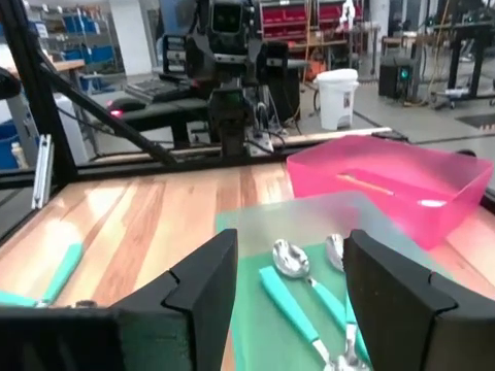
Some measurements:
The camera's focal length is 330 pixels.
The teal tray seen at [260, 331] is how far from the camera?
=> 322 mm.
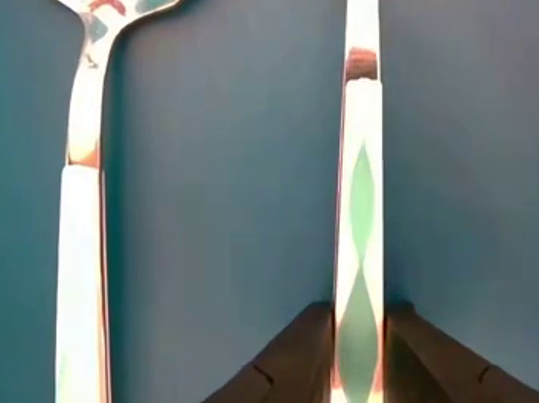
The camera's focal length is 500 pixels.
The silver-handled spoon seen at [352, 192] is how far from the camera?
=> 97 mm.
